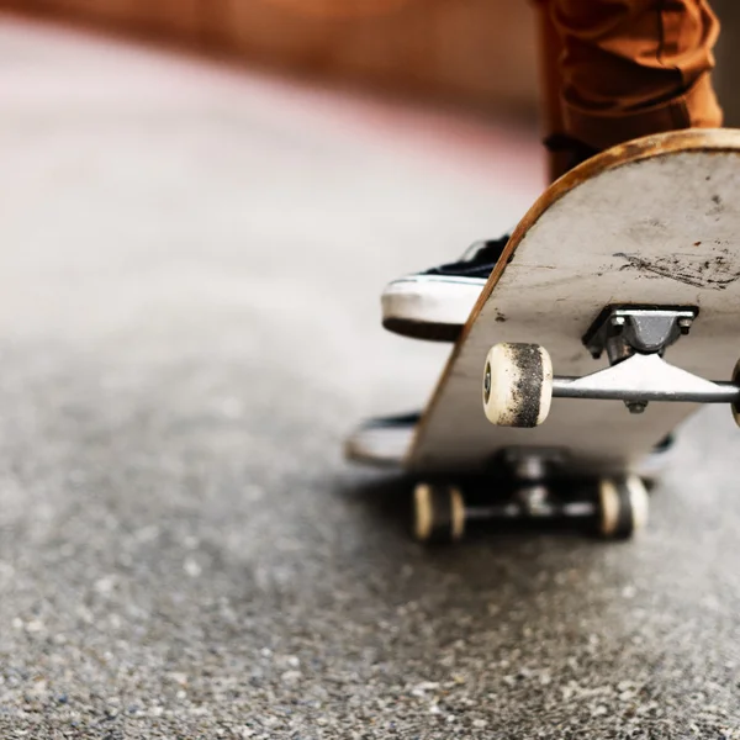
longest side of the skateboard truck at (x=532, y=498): 0.217m
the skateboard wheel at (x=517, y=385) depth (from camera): 0.872m
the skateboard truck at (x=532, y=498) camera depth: 1.148m
